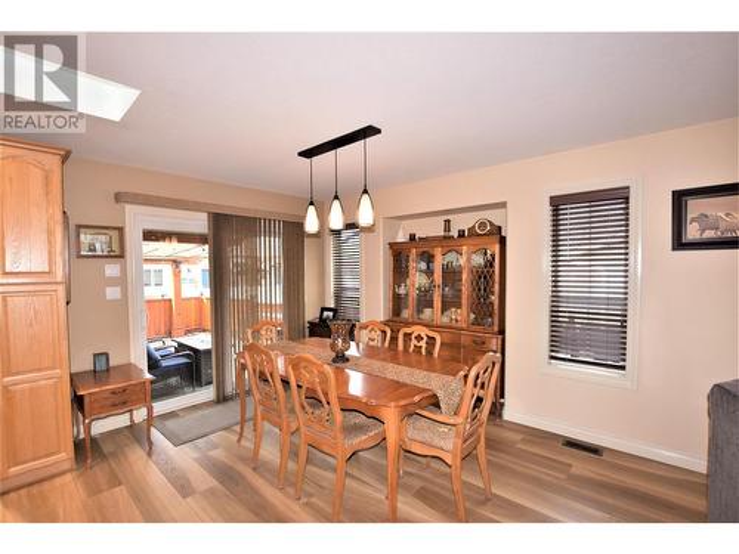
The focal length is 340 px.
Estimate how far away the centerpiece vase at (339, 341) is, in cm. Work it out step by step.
Edge pixels: (340, 319), (340, 363)
Physical size ~ 34.1 cm
Size in pixels = 363 - 319 = 44 px
Depth = focal length * physical size / size in pixels = 340 * 34.1 / 44 = 263.5 cm
